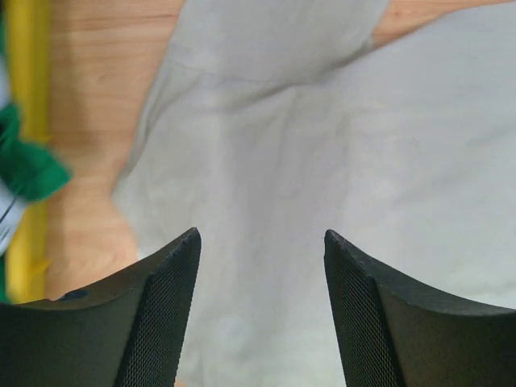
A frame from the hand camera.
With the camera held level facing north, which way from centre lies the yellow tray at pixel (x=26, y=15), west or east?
west
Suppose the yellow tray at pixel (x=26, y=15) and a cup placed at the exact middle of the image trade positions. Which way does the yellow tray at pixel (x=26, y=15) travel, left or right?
right
